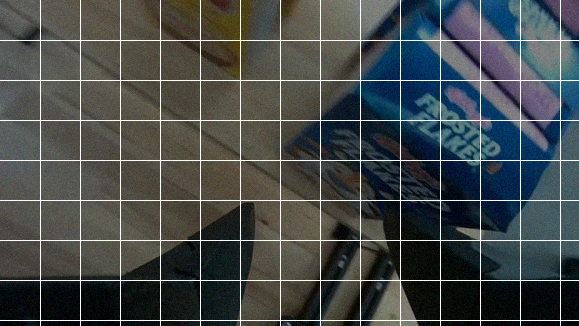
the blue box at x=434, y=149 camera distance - 9.2 cm
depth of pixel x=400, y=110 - 8.9 cm
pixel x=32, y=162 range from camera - 29.6 cm
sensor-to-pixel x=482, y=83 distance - 9.9 cm
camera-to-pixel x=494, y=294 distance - 5.4 cm
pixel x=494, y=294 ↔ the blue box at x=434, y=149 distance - 4.8 cm
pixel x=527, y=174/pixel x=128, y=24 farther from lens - pixel x=128, y=24
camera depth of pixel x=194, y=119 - 19.7 cm
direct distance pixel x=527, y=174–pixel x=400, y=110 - 5.1 cm
